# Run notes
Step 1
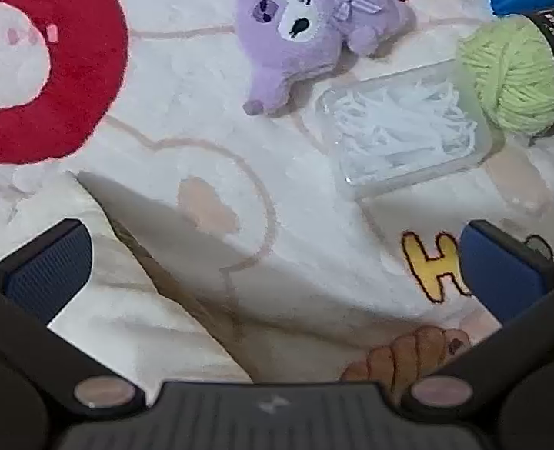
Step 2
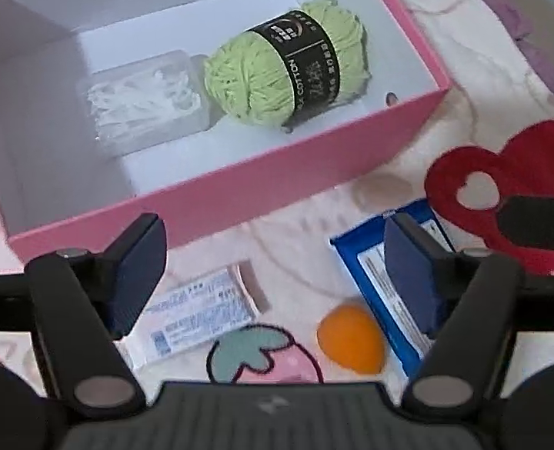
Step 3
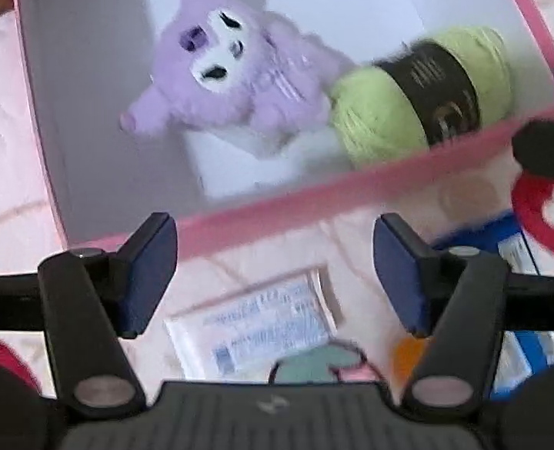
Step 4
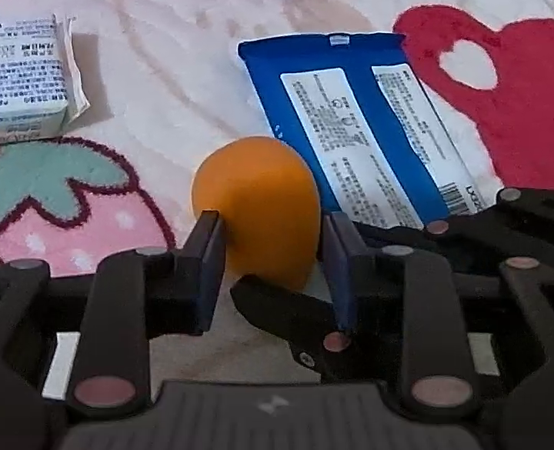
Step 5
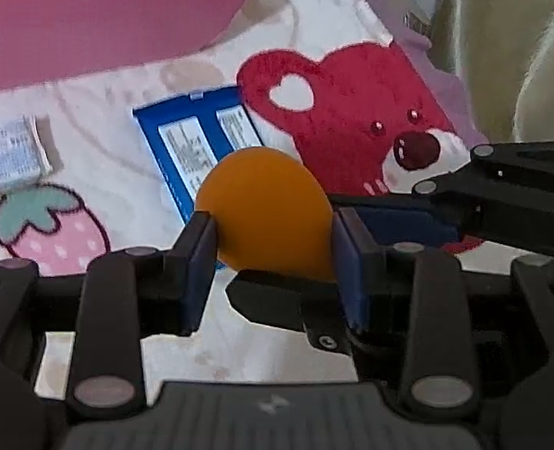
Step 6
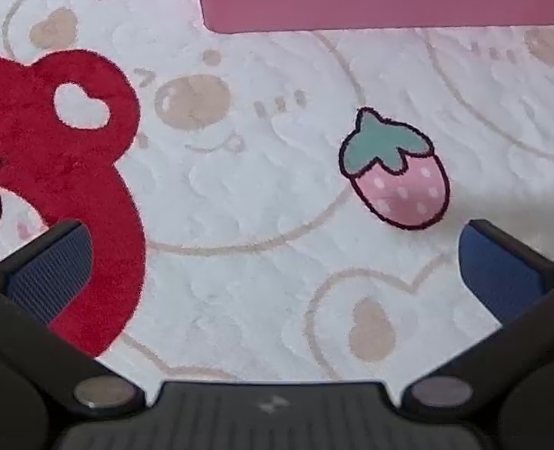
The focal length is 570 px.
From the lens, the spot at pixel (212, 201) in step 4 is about 17.3 centimetres away.
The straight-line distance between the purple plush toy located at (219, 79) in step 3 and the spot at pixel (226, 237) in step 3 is 8.2 centimetres.
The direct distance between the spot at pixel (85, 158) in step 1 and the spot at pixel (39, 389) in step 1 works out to 27.0 centimetres.
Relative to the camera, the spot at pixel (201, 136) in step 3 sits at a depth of 35.0 centimetres.
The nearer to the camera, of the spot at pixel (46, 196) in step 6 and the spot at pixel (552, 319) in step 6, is the spot at pixel (552, 319) in step 6.
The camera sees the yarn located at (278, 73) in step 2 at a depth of 37.4 centimetres.
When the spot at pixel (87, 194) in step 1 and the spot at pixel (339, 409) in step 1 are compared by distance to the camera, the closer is the spot at pixel (339, 409) in step 1.
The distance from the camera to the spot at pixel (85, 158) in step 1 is 31.8 centimetres.
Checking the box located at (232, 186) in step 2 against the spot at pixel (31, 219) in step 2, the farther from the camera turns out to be the spot at pixel (31, 219) in step 2.
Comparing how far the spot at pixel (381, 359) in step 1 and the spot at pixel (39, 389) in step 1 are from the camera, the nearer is the spot at pixel (39, 389) in step 1.
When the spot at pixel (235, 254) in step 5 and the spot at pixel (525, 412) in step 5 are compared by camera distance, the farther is the spot at pixel (235, 254) in step 5.
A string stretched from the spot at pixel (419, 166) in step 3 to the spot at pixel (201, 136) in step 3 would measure 13.9 centimetres.
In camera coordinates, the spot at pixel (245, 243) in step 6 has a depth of 34.4 centimetres.
